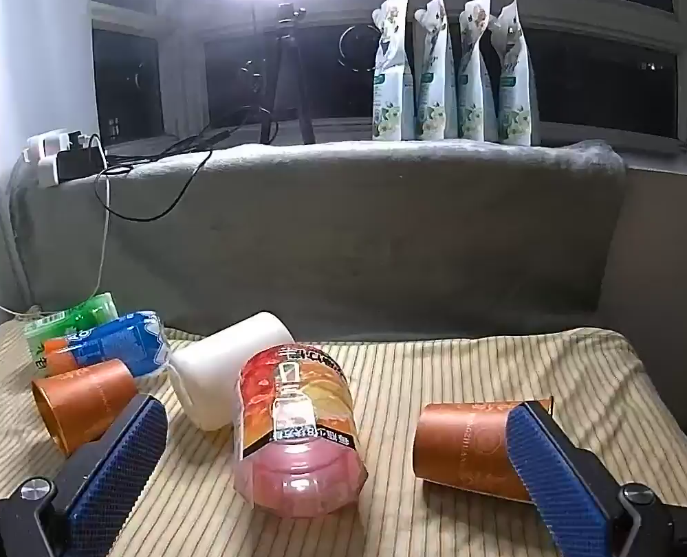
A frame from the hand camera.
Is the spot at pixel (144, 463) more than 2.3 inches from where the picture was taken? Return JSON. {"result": true}
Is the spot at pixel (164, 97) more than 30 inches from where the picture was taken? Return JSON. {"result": true}
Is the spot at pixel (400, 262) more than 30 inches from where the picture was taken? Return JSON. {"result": false}
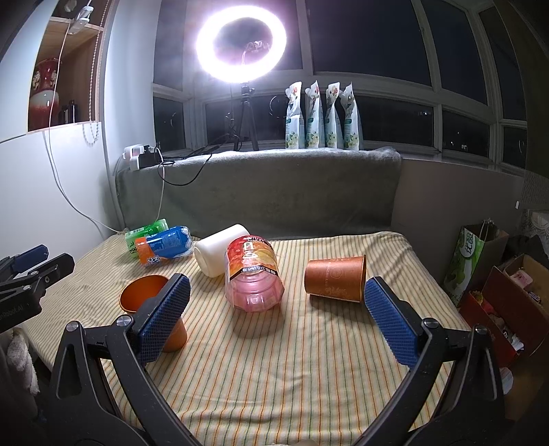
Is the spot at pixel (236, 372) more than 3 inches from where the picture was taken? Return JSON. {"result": true}
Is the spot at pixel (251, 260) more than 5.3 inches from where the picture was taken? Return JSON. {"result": true}
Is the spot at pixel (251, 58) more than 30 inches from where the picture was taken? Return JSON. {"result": false}
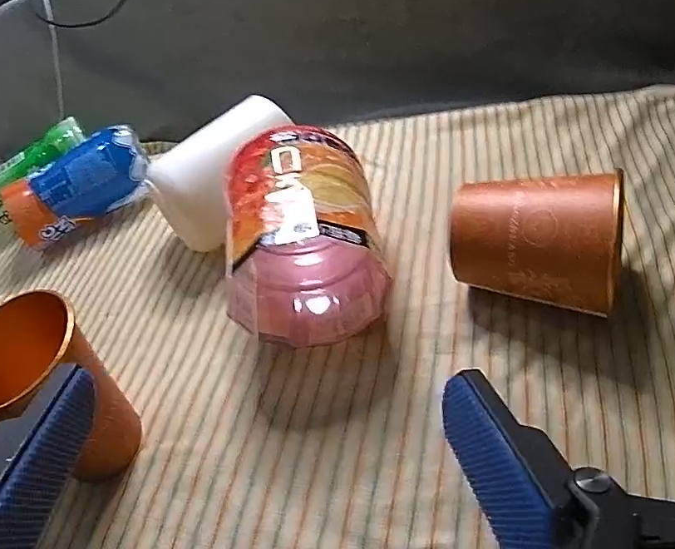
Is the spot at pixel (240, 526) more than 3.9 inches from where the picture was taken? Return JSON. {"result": true}
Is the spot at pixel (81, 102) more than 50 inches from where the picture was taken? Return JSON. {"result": false}
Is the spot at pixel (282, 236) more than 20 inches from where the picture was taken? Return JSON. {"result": false}
